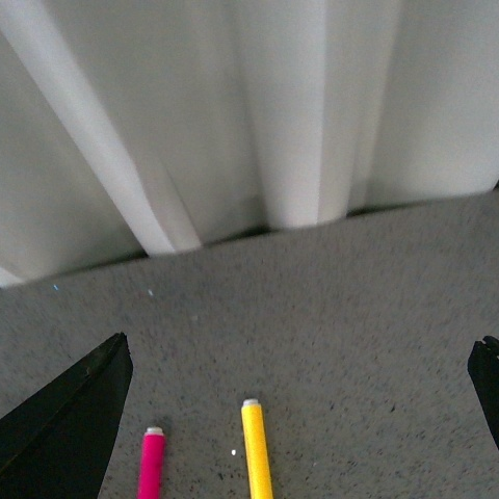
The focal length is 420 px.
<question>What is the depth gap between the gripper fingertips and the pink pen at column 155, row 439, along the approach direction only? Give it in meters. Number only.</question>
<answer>0.128</answer>
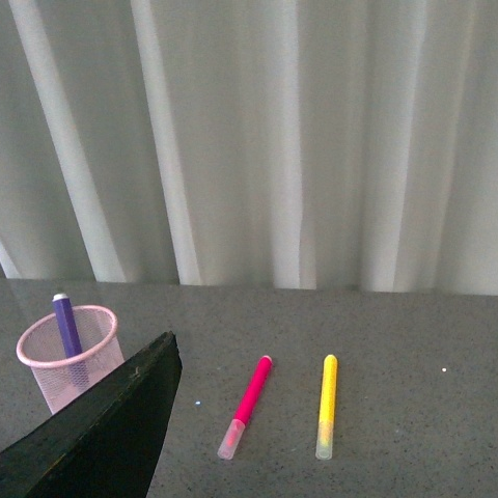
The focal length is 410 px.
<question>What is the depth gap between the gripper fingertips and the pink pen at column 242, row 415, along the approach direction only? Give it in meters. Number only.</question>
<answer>0.210</answer>
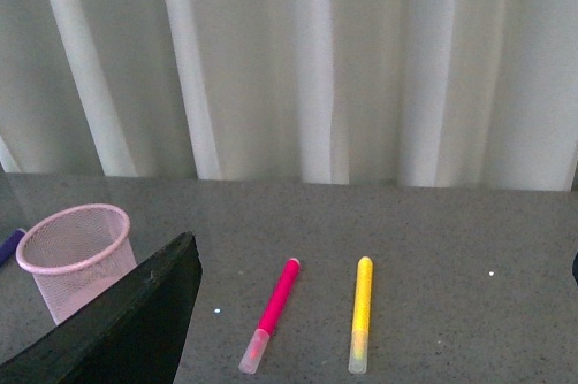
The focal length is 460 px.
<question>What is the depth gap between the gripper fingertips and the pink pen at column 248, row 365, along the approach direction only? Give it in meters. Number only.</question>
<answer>0.171</answer>
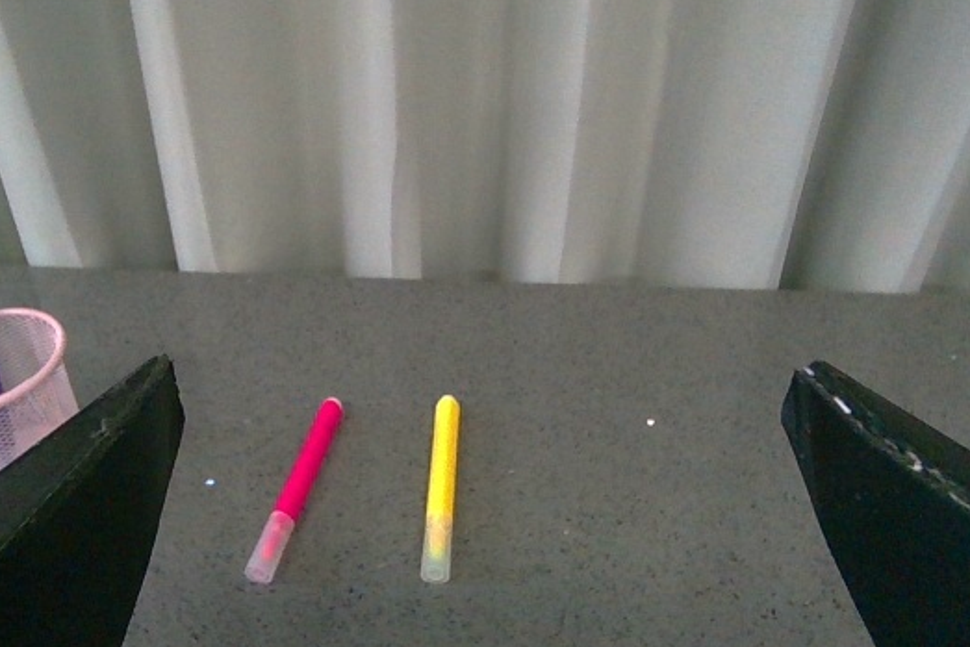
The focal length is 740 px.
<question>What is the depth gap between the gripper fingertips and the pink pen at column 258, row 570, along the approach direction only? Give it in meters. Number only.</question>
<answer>0.170</answer>
